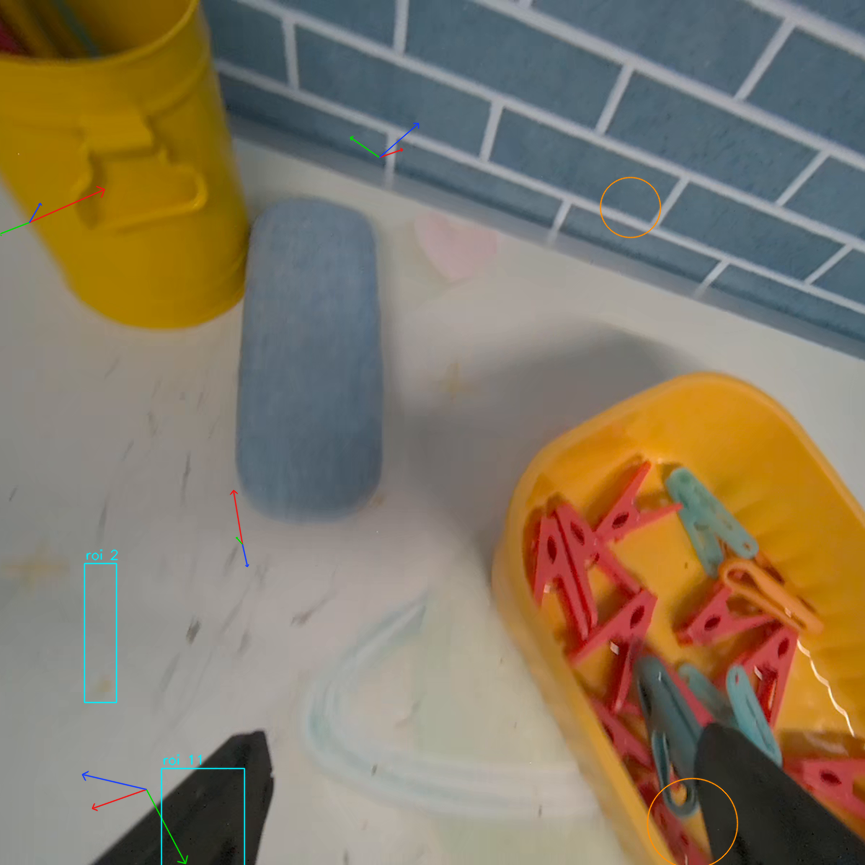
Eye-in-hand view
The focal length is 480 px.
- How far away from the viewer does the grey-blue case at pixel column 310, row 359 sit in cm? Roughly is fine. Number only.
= 21
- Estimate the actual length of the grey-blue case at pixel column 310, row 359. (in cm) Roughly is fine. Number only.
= 15
